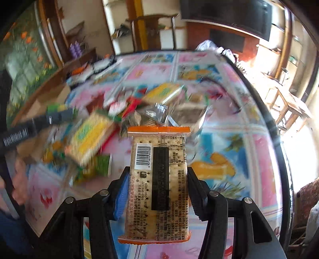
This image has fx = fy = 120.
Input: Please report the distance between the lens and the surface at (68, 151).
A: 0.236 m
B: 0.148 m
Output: B
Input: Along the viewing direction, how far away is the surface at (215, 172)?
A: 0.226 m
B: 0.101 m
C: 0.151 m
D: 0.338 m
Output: C
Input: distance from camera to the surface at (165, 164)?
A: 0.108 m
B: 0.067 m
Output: A
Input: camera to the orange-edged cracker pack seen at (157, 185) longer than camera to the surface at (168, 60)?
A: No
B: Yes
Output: A
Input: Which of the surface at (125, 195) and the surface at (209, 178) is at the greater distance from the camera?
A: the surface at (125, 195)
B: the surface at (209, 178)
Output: B
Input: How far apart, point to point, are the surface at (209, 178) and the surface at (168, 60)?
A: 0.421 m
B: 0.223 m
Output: A
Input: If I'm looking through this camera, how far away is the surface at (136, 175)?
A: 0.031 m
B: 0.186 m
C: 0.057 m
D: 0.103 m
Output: D
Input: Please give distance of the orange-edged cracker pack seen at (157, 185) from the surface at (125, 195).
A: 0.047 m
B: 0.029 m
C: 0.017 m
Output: B
